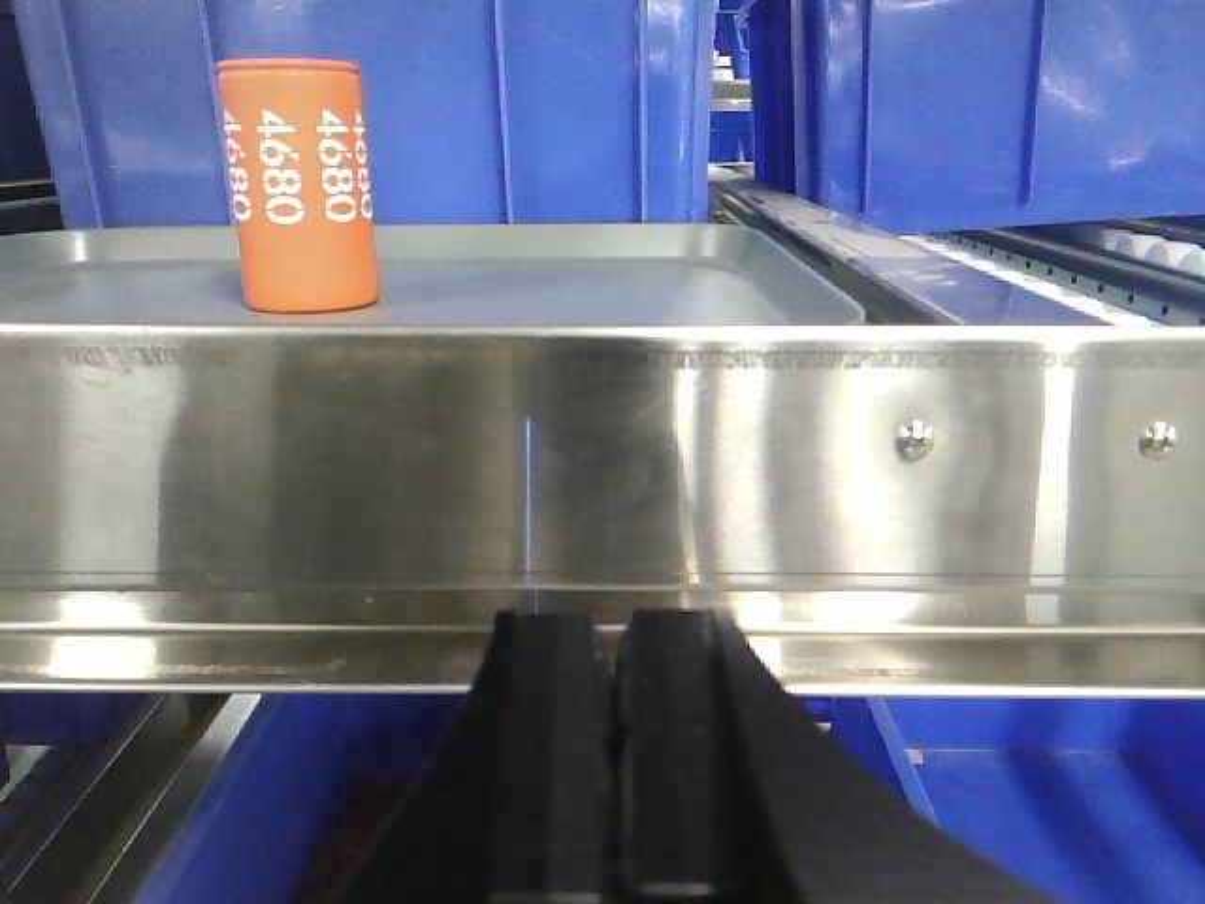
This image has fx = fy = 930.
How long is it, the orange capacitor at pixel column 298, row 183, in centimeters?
7.9 cm
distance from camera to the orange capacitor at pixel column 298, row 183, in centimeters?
30.0 cm
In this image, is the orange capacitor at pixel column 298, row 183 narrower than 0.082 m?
Yes
